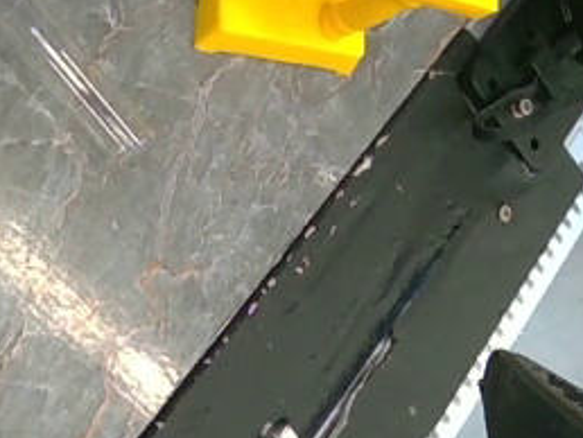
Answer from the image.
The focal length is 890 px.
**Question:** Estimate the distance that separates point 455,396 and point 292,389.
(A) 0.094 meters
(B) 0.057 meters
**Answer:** (A)

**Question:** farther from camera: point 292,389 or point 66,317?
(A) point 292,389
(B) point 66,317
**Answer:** (A)

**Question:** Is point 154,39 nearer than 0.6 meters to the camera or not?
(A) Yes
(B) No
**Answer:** (A)

